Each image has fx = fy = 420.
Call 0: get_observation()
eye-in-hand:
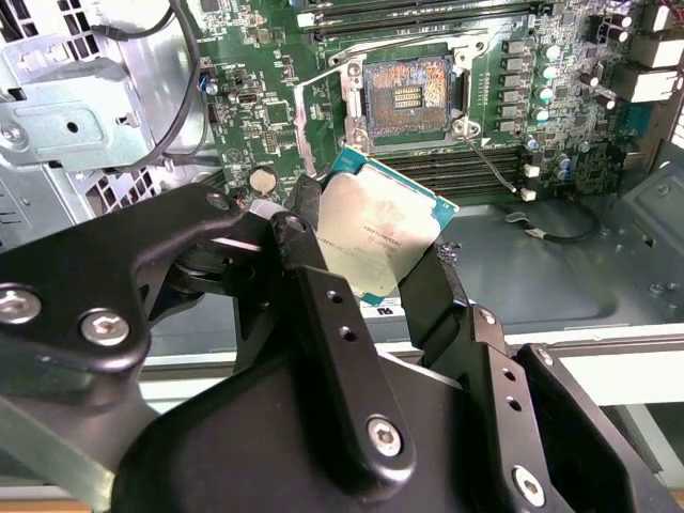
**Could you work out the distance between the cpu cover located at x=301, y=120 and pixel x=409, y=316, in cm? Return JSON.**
{"answer_cm": 20.0}

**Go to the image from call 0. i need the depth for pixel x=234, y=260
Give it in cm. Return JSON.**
{"answer_cm": 10.5}

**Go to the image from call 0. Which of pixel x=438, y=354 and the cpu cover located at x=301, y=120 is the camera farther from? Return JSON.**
{"answer": "cpu cover located at x=301, y=120"}

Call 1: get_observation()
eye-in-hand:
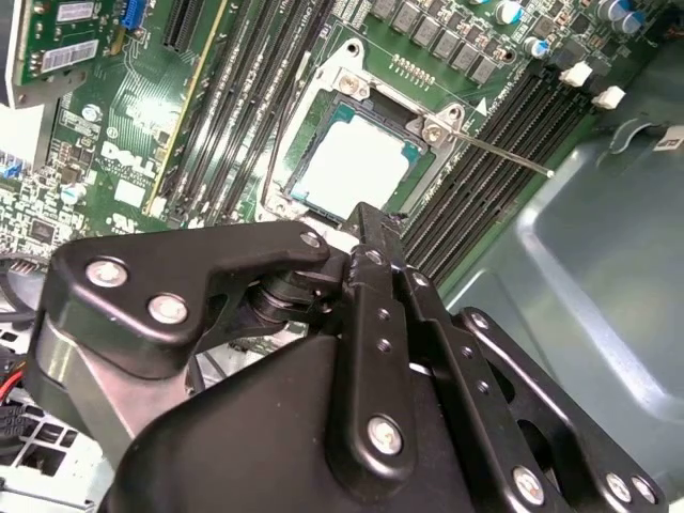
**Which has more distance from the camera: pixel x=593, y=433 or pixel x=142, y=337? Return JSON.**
{"answer": "pixel x=593, y=433"}

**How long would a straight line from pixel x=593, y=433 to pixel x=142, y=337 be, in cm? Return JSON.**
{"answer_cm": 9.5}

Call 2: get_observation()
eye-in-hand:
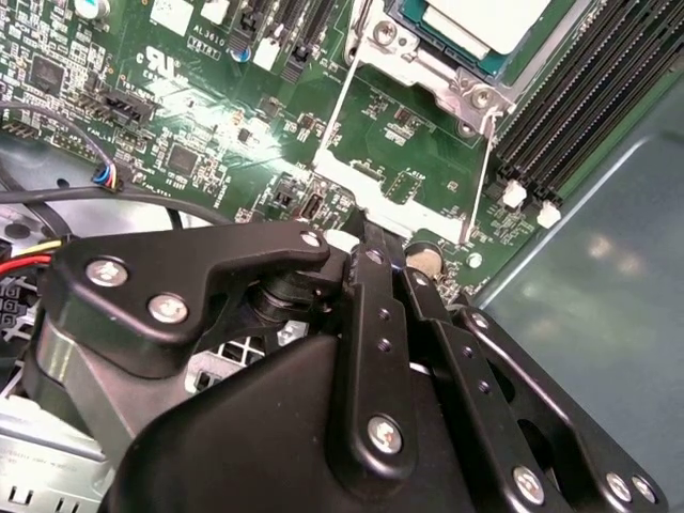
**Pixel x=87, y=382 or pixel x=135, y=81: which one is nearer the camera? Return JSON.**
{"answer": "pixel x=87, y=382"}

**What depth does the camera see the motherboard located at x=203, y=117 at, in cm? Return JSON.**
{"answer_cm": 17.6}

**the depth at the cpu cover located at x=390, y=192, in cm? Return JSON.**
{"answer_cm": 19.6}

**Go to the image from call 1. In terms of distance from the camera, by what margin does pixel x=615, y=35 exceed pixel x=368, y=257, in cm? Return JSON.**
{"answer_cm": 6.2}

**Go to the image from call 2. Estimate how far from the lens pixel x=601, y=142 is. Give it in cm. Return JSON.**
{"answer_cm": 18.0}

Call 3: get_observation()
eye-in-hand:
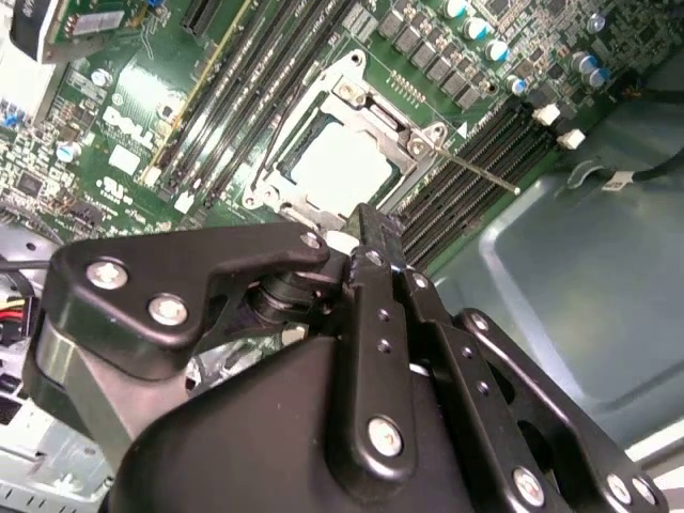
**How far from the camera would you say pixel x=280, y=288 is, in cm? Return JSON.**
{"answer_cm": 10.6}

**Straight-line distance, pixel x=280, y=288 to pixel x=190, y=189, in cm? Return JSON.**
{"answer_cm": 14.2}

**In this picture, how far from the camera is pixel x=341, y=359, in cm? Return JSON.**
{"answer_cm": 8.0}

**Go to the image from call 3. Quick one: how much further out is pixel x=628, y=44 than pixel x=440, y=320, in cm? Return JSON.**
{"answer_cm": 9.0}

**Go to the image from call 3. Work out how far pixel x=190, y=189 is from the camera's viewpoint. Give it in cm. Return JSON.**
{"answer_cm": 22.5}

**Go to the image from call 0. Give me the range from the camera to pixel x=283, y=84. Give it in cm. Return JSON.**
{"answer_cm": 29.0}

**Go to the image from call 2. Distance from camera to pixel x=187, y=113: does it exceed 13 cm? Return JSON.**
{"answer": true}

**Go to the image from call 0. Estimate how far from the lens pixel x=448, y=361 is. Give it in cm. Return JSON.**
{"answer_cm": 11.1}

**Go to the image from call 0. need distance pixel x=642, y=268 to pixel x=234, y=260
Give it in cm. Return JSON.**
{"answer_cm": 25.9}

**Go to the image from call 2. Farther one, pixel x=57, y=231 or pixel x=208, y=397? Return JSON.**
{"answer": "pixel x=57, y=231"}

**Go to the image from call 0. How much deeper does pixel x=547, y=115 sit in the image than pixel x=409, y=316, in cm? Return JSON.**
{"answer_cm": 14.5}

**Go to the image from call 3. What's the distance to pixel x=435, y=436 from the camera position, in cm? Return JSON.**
{"answer_cm": 7.7}

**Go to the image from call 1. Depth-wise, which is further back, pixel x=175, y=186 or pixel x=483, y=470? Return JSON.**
{"answer": "pixel x=175, y=186"}

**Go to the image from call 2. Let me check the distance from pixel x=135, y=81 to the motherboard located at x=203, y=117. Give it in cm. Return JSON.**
{"answer_cm": 2.9}

